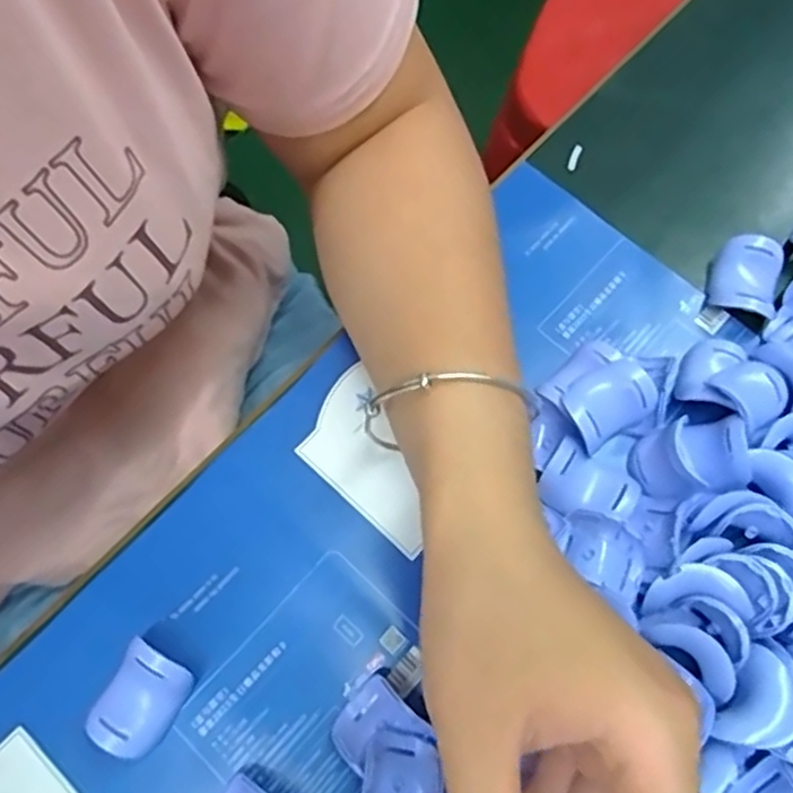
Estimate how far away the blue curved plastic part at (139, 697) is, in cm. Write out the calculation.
Opposite edges: (166, 657), (107, 753)
Real size: about 4.3 cm
Size in the image = sqrt((166 - 107)^2 + (753 - 657)^2) = 113 px
Focal length: about 730 px
Distance from the camera = focal length * real size / size in the image = 730 * 4.3 / 113 = 27.8 cm
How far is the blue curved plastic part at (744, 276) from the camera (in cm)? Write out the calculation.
Opposite edges: (751, 233), (738, 309)
Real size: about 3.5 cm
Size in the image = sqrt((751 - 738)^2 + (309 - 233)^2) = 77 px
Distance from the camera = focal length * real size / size in the image = 730 * 3.5 / 77 = 33.2 cm
